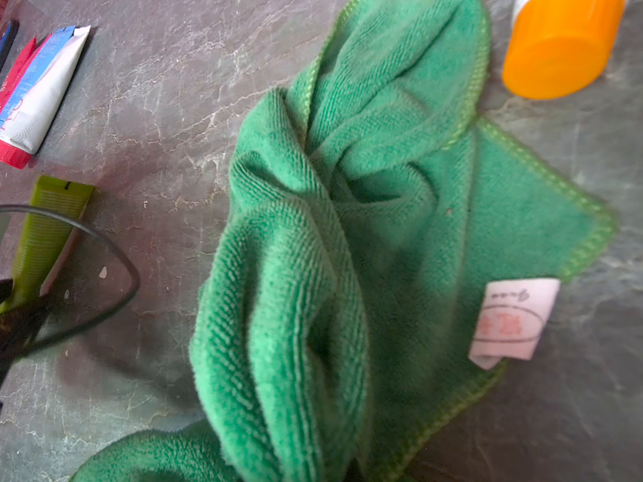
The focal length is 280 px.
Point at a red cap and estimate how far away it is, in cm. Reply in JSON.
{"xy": [4, 152], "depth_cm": 29.0}
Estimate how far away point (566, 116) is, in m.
0.102
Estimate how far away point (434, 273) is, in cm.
10.4
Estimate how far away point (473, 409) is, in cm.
9.8
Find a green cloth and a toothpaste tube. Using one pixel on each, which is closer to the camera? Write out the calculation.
Green cloth: pixel (392, 204), depth ≈ 11.0 cm
Toothpaste tube: pixel (29, 111), depth ≈ 29.4 cm
Compare the depths: 11.0 < 29.4
Answer: green cloth
